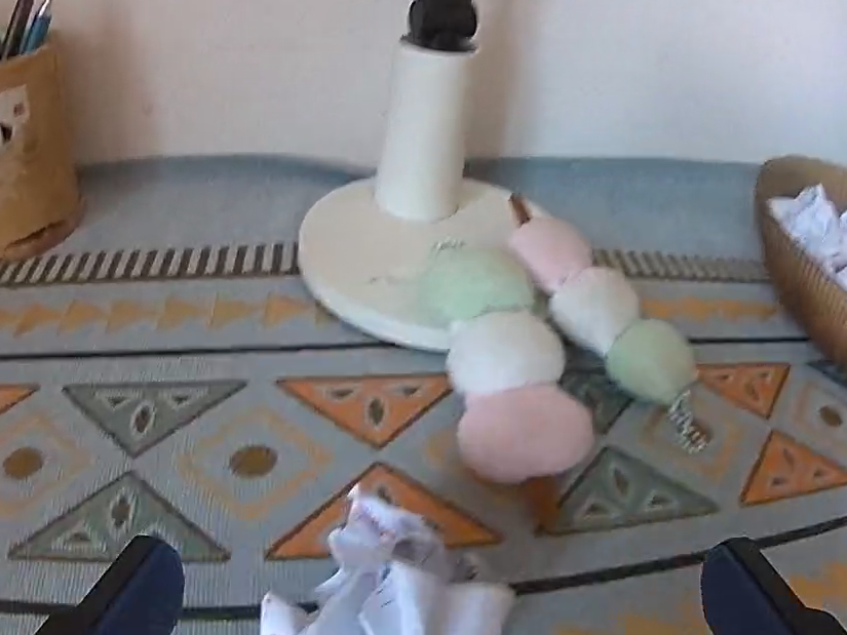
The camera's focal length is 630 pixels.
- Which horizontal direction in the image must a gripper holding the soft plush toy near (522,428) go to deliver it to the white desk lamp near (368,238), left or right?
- left
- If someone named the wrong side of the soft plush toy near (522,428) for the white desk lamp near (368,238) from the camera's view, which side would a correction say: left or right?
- left
